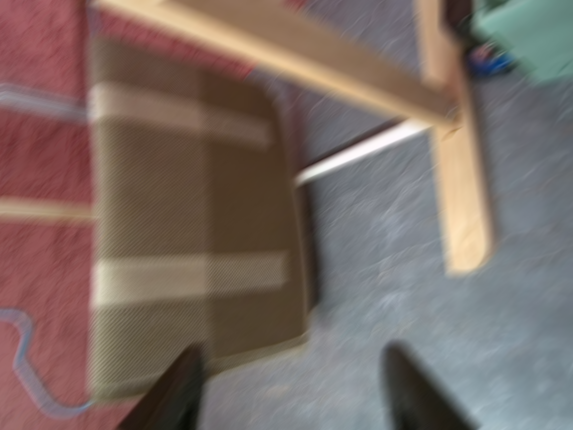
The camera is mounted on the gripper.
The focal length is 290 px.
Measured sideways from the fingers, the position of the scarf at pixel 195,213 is 8.4 cm left.
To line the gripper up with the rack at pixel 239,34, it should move 2.2 cm left and 9.2 cm up.
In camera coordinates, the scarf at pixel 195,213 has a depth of 24.9 cm.
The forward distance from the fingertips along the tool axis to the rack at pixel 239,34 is 7.2 cm.
